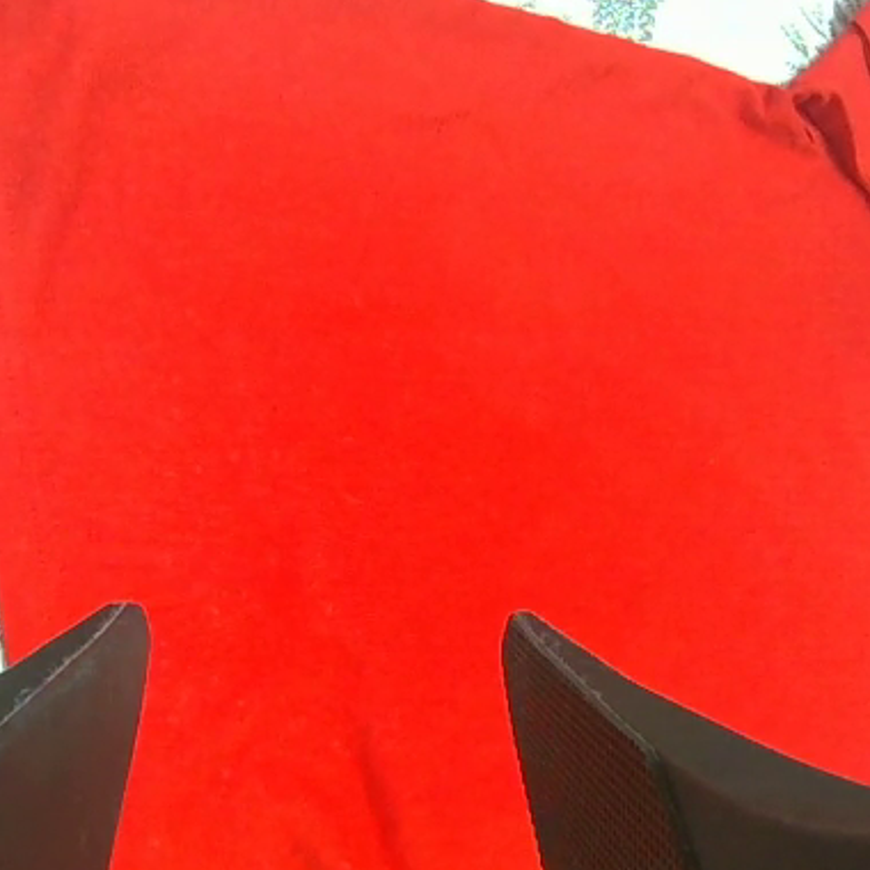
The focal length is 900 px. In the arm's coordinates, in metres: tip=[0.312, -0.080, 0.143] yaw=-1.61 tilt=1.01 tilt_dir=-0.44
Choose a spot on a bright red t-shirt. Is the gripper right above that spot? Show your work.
Bright red t-shirt: pixel (397, 310)
Where the gripper would land: (88, 589)
Gap right in the picture ≈ 0.103 m
Gap up in the picture ≈ 0.094 m
Picture right, in the arm's axes = (cos(yaw), sin(yaw)) = (cos(-1.61), sin(-1.61)) = (-0.039, -0.999)
Picture up, in the arm's axes = (-sin(yaw), cos(yaw)) = (0.999, -0.039)
Move = gap right · picture right + gap up · picture up = 0.103 · (-0.039, -0.999) + 0.094 · (0.999, -0.039) = (0.090, -0.107) m
New position = tip + move = (0.312, -0.080) + (0.090, -0.107) = (0.402, -0.187) m
Distance to move = √(0.090² + (-0.107)²) = 0.140 m
Lined up (within 0.02 m)? 0.140 ≥ 0.02, so no
